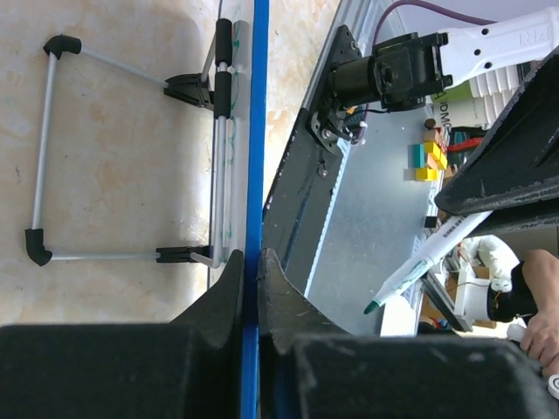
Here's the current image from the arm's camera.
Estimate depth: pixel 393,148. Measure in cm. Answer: about 74.7 cm
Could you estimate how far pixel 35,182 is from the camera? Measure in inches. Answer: about 9.5 in
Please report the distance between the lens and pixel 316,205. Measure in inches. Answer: about 20.5 in
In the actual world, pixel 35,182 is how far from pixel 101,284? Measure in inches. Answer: about 3.5 in
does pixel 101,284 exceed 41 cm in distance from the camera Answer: no
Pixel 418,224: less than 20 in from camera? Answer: no
